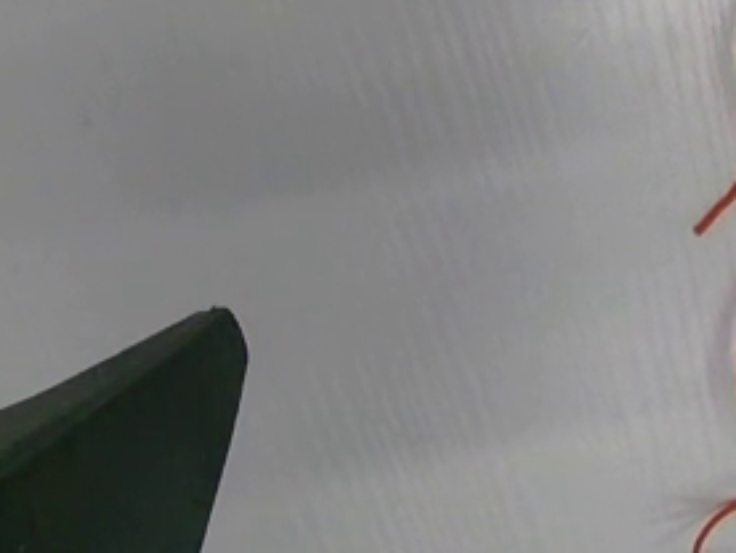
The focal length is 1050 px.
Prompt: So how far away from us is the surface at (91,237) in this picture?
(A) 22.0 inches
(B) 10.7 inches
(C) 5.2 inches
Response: B

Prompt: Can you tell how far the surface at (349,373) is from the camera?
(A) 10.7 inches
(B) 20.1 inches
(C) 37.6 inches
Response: A

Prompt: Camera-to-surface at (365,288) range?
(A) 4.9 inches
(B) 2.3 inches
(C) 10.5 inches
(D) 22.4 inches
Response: C

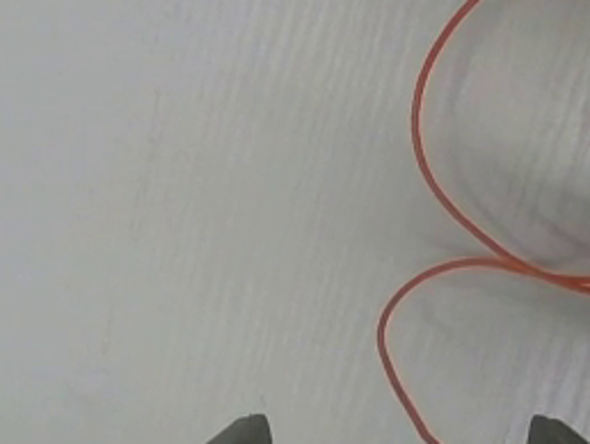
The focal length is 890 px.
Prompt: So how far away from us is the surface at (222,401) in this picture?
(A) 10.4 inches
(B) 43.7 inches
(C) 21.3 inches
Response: A

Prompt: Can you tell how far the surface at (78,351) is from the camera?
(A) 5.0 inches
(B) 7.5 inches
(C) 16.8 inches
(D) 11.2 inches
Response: D

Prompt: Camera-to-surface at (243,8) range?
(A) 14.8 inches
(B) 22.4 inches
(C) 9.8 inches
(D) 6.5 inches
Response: C

